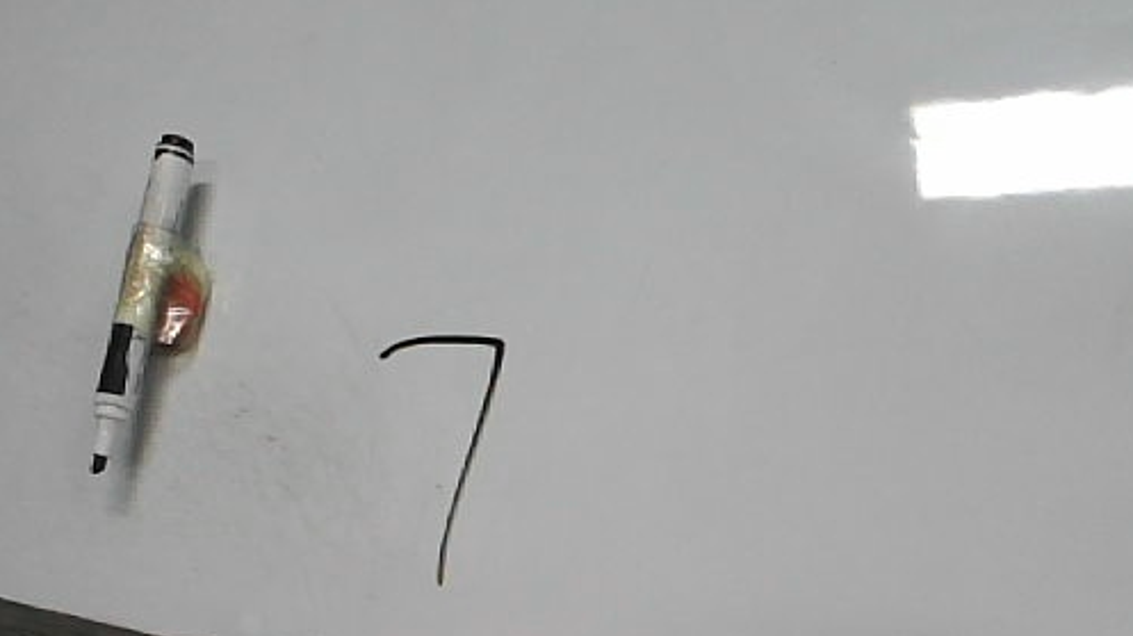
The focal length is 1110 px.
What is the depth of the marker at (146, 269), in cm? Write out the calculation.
Actual size ≈ 13.4 cm
Edge pixels: (100, 471), (177, 138)
Apparent size = √((177 − 100)² + (471 − 138)²) = 342 px
Distance = focal length × actual size / apparent size = 1110 × 13.4 / 342 = 43.5 cm
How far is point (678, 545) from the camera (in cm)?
32.3
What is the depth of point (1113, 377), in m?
0.28
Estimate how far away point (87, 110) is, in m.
0.51
